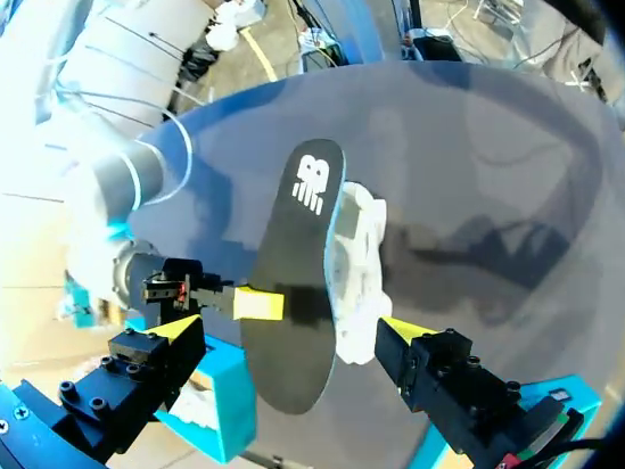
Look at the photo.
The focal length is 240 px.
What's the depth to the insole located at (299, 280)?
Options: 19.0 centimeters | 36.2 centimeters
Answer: 19.0 centimeters
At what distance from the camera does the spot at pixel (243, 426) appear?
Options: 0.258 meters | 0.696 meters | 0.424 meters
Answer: 0.424 meters
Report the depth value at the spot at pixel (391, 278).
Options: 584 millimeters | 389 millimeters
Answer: 389 millimeters
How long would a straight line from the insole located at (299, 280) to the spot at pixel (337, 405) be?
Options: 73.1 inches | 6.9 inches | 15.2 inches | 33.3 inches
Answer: 15.2 inches
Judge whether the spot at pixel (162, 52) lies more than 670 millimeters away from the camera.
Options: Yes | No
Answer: Yes
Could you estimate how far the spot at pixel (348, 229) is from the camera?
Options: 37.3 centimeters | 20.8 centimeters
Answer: 37.3 centimeters
